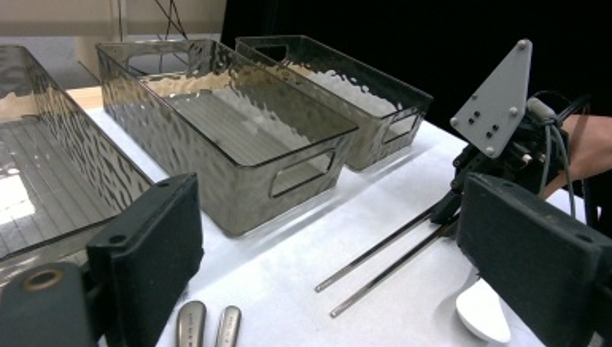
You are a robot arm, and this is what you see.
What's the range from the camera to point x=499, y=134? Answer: 26.3 centimeters
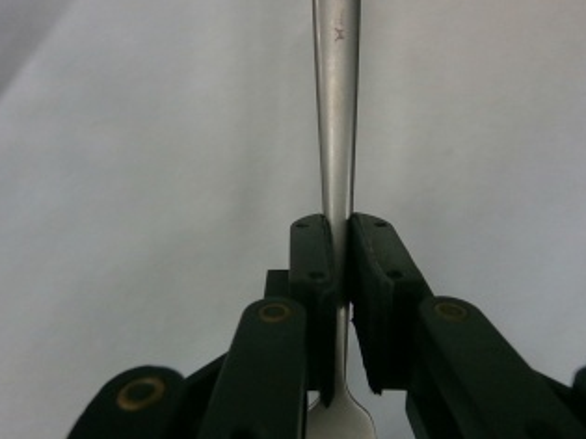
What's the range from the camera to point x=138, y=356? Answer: 13.3 centimeters
